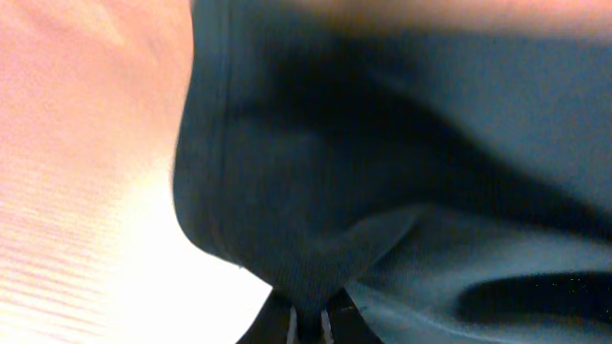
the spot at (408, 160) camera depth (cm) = 17.2
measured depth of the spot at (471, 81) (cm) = 16.7
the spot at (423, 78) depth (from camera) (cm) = 16.6
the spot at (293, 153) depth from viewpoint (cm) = 16.9
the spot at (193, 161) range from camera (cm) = 17.1
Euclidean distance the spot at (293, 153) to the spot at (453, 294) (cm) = 12.5
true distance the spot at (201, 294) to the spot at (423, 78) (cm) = 17.7
